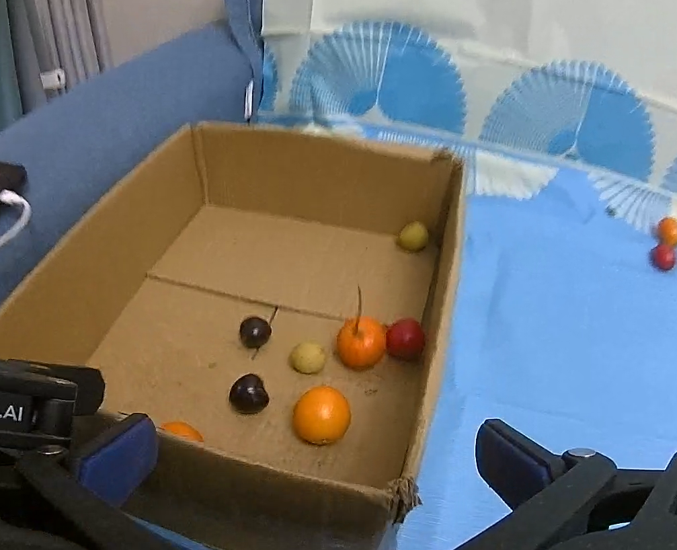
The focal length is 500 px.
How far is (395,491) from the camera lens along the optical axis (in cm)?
20.4

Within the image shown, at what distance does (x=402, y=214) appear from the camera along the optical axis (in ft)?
1.630

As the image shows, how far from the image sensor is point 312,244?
0.504 meters

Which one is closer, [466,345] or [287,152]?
[466,345]

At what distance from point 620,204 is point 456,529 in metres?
0.511

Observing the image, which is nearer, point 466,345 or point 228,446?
point 228,446

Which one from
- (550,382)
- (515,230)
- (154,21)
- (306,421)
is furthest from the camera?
(154,21)

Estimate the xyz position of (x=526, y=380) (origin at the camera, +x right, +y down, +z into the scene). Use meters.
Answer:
(0.164, 0.090, 0.409)

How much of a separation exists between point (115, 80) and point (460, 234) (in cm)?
46.8

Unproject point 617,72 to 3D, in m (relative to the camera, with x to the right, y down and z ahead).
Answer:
(0.401, -0.295, 0.601)

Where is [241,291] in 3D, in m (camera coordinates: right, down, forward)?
(-0.087, 0.015, 0.450)

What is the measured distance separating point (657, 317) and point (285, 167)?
0.426m

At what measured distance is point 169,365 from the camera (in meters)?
0.383

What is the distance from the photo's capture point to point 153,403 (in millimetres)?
352

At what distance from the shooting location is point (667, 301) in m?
0.478

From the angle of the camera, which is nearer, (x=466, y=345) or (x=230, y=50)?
(x=466, y=345)

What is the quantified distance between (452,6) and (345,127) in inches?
9.63

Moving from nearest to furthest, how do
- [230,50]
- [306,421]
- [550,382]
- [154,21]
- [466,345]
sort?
[306,421] → [550,382] → [466,345] → [230,50] → [154,21]

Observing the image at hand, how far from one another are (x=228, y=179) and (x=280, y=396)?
263 millimetres

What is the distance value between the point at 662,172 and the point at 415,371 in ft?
1.831

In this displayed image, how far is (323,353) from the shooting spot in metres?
0.379

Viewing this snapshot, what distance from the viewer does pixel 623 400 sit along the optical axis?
0.387 m

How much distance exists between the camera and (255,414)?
35.1cm
